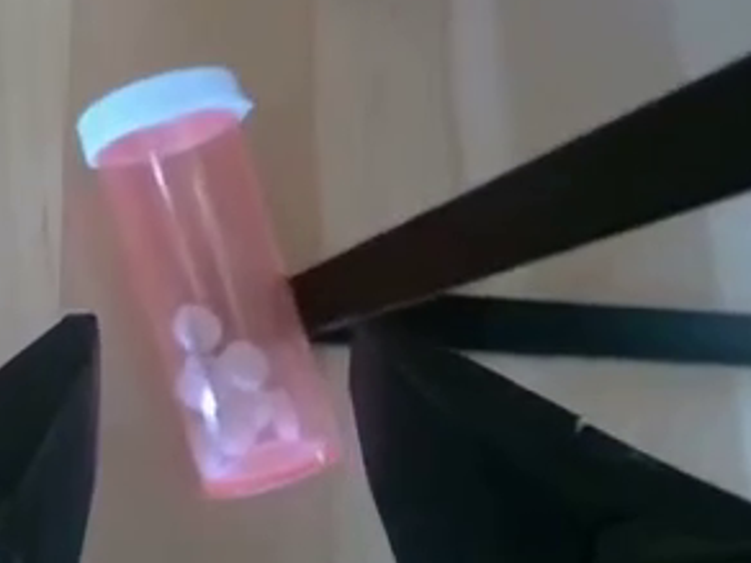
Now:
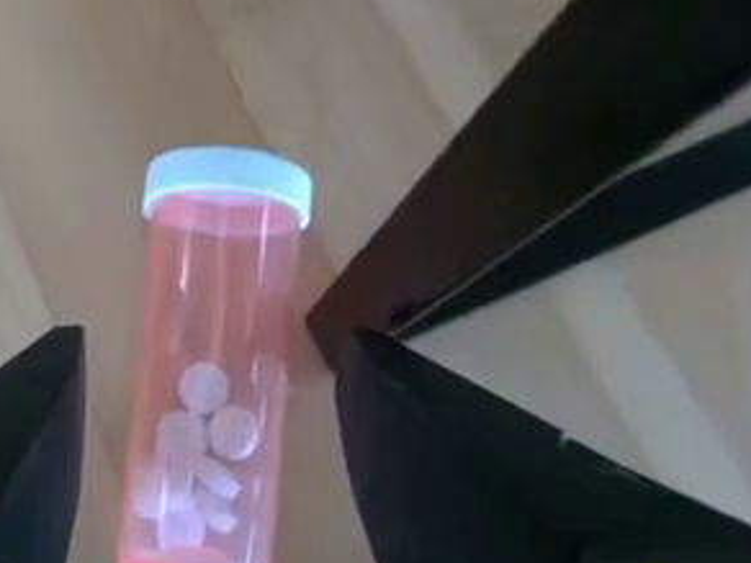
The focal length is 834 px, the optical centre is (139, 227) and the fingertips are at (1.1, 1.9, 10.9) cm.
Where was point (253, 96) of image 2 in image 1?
[322, 70]
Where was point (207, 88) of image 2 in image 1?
[288, 45]
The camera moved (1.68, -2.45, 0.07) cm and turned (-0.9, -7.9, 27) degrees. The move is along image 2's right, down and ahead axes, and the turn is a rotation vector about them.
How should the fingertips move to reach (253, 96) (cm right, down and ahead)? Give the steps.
In image 1: (322, 70)
Lens distortion: small
Without the rotation = (322, 70) rotated by (0.9, 7.9, -27) degrees = (344, -44)
Shift in y = -44 - 96 = -140 px
Pixels from centre = -44 - 227 = -271 px
Depth = (focal length * move down - pixels from centre * move ahead) / shift = (834 * (-2.45) - (-271) * 0.07) / (-140) = (-2043.3 - (-18.97)) / (-140) = -2024.33 / (-140) = 14.5 cm
Right of the camera = (x - centre x) * depth / focal length = (253 - 139) * 14.5 / 834 = 2.0 cm
Down from the camera = (y - centre y) * depth / focal length = (96 - 227) * 14.5 / 834 = -2.3 cm
Offset = (right, down, depth) - fingertips = (2.0, -2.3, 14.5) - (1.1, 1.9, 10.9) = (0.9, -4.2, 3.6) cm
Would the fingertips close on that exact spot? no
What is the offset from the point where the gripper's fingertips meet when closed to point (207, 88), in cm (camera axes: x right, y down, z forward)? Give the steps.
In image 1: (288, 45)
Lens distortion: small
Without the rotation = (288, 45) rotated by (0.9, 7.9, -27) degrees = (300, -50)
Shift in y = -50 - 88 = -138 px
Pixels from centre = -50 - 227 = -277 px
Depth = (focal length * move down - pixels from centre * move ahead) / shift = (834 * (-2.45) - (-277) * 0.07) / (-138) = (-2043.3 - (-19.39)) / (-138) = -2023.91 / (-138) = 14.7 cm
Right of the camera = (x - centre x) * depth / focal length = (207 - 139) * 14.7 / 834 = 1.2 cm
Down from the camera = (y - centre y) * depth / focal length = (88 - 227) * 14.7 / 834 = -2.4 cm
Offset = (right, down, depth) - fingertips = (1.2, -2.4, 14.7) - (1.1, 1.9, 10.9) = (0.1, -4.3, 3.8) cm
Would the fingertips close on that exact spot? no
